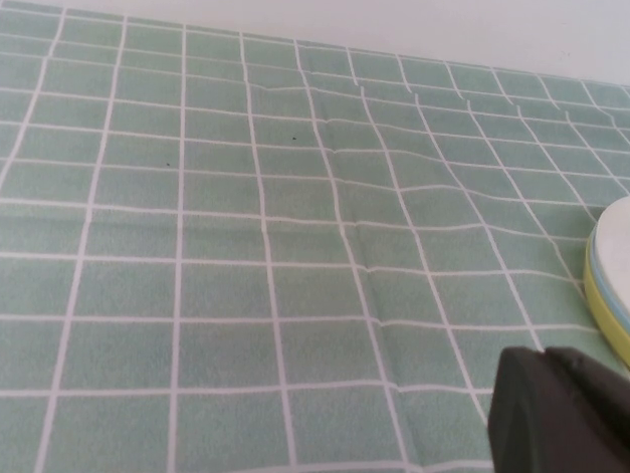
### The yellow plate located at x=607, y=315 closer than point x=199, y=400?
No

### From the camera, how far is the green cloth located at x=244, y=246 (cm)?
Approximately 33.5 cm

### Depth estimate for the thin light blue plate located at x=603, y=286, please. In cm, please.
Approximately 34.5 cm

